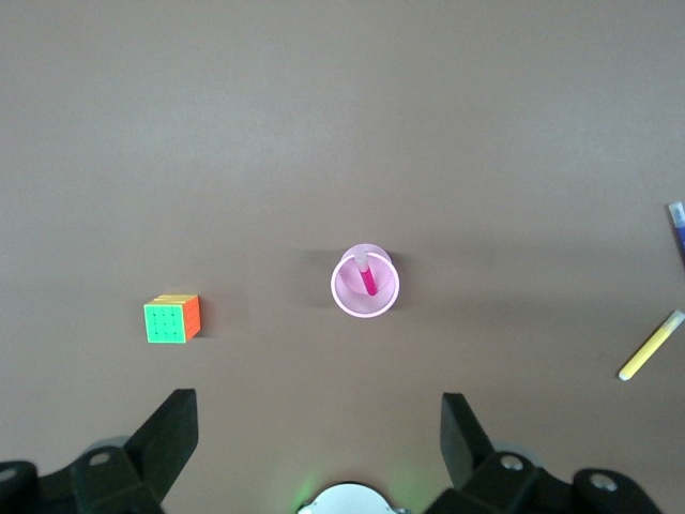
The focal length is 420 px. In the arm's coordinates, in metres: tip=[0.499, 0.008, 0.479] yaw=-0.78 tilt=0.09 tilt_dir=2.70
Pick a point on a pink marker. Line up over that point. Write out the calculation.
Pink marker: pixel (367, 282)
Where the gripper would land: (363, 270)
Offset right in the image: about 0.005 m
Offset up in the image: about -0.019 m
Image right, in the arm's axes = (cos(yaw), sin(yaw)) = (cos(-0.78), sin(-0.78)) = (0.711, -0.703)
Image up, in the arm's axes = (-sin(yaw), cos(yaw)) = (0.703, 0.711)
Move = offset right * image right + offset up * image up = 0.005 * (0.711, -0.703) + (-0.019) * (0.703, 0.711) = (-0.010, -0.017) m
Target = tip + move = (0.499, 0.008) + (-0.010, -0.017) = (0.489, -0.009) m
Length of the move = sqrt((-0.010)^2 + (-0.017)^2) = 0.01972 m
Lined up already (within 0.02 m)? 0.01972 < 0.02, so yes
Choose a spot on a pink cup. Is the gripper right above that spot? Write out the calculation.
Pink cup: pixel (364, 311)
Where the gripper would land: (363, 270)
Offset right in the image: about 0.000 m
Offset up in the image: about -0.053 m
Image right, in the arm's axes = (cos(yaw), sin(yaw)) = (cos(-0.78), sin(-0.78)) = (0.711, -0.703)
Image up, in the arm's axes = (-sin(yaw), cos(yaw)) = (0.703, 0.711)
Move = offset right * image right + offset up * image up = 0.000 * (0.711, -0.703) + (-0.053) * (0.703, 0.711) = (-0.037, -0.038) m
Target = tip + move = (0.499, 0.008) + (-0.037, -0.038) = (0.462, -0.030) m
Length of the move = sqrt((-0.037)^2 + (-0.038)^2) = 0.053 m
Lined up (within 0.02 m)? 0.053 >= 0.02, so no
